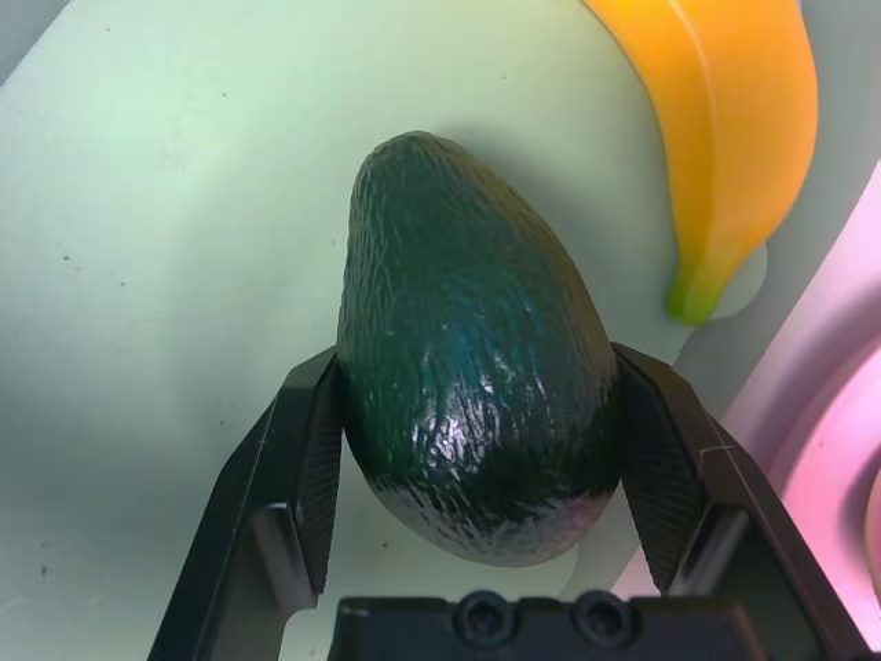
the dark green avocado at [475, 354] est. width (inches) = 2.1
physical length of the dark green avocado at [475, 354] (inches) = 3.4
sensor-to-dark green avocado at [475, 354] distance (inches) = 3.6
